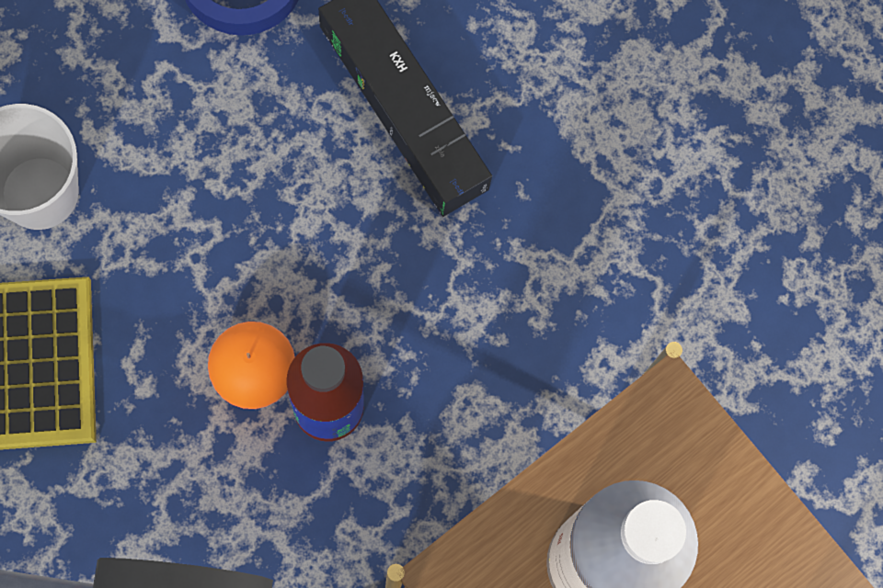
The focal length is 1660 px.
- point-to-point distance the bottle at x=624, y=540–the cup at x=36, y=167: 0.70 m.
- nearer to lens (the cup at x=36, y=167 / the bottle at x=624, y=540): The bottle.
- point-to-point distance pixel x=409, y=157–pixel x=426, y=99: 0.05 m.
